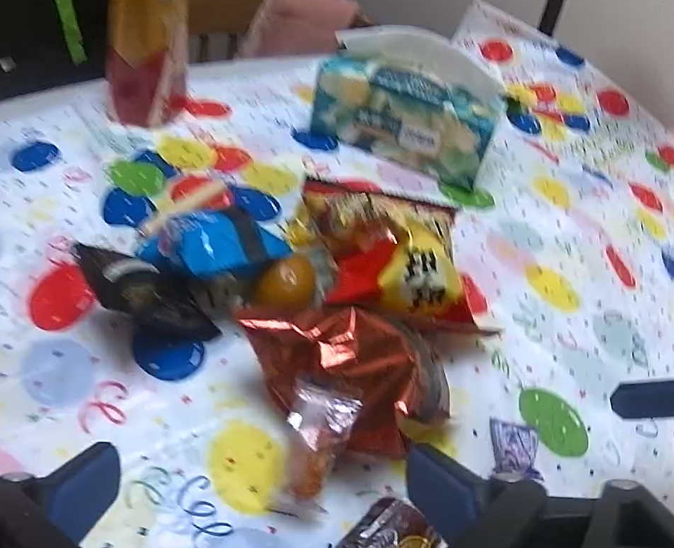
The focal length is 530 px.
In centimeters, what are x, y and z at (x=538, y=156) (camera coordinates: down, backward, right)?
(-12.3, -50.9, 20.8)

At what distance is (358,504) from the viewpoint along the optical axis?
0.708ft

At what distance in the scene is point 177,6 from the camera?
1.246ft

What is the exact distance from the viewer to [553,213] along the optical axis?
448mm

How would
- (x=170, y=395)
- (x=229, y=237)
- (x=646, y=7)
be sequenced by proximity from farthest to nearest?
(x=646, y=7) > (x=229, y=237) > (x=170, y=395)

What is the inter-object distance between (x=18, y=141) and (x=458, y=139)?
369 millimetres

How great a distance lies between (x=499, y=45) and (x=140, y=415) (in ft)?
2.285

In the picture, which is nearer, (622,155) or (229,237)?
(229,237)

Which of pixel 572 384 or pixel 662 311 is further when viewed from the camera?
pixel 662 311

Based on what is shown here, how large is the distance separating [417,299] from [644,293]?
255 mm

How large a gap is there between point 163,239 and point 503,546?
9.48 inches

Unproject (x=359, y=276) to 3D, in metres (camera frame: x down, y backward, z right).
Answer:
(0.001, -0.272, 0.012)

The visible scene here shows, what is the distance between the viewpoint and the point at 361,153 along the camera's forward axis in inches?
18.10

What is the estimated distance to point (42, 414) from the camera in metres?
0.212

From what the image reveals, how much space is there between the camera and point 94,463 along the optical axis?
114mm

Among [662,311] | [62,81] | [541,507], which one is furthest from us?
[62,81]

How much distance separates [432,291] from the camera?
0.271 meters

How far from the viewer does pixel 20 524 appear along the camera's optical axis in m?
0.068

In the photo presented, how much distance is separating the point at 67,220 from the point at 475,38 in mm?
630

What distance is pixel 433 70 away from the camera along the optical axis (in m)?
0.424

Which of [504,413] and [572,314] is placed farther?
[572,314]

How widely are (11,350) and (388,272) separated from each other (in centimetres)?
19.7

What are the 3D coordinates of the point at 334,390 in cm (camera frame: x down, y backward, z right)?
(4.7, -21.3, -0.1)
